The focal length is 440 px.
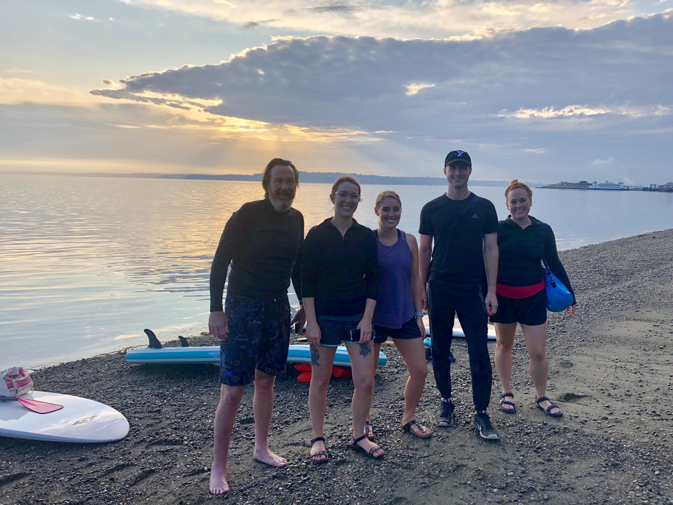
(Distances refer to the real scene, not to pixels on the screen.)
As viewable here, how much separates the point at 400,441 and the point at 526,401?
4.97 feet

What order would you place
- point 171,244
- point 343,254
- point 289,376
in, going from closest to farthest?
1. point 343,254
2. point 289,376
3. point 171,244

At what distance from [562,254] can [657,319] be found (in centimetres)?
1280

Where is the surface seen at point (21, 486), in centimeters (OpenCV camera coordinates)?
(-239, 177, 337)

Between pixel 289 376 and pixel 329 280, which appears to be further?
pixel 289 376

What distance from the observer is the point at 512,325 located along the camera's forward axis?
13.3 ft

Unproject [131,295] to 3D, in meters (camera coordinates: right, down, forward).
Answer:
(-5.47, 1.15, 11.84)

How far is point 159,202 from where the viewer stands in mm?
57281

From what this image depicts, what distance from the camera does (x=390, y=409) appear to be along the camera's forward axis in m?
4.39

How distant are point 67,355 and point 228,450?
5819mm

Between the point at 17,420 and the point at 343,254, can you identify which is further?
the point at 17,420

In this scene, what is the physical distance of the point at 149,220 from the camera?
108 feet

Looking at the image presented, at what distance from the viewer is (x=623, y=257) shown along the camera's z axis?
15.9m

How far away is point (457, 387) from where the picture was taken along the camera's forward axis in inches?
192

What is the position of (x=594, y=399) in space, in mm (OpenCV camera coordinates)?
(2552, 1452, 4402)

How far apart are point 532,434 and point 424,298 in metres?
1.47

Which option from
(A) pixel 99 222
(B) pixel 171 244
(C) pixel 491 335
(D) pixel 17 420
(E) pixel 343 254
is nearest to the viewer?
(E) pixel 343 254

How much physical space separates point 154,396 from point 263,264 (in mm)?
2942

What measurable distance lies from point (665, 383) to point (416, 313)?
3.22m

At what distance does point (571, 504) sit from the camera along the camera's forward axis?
112 inches

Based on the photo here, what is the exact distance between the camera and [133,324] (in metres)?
9.59

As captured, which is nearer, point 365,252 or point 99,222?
point 365,252

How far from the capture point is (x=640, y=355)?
5.65m
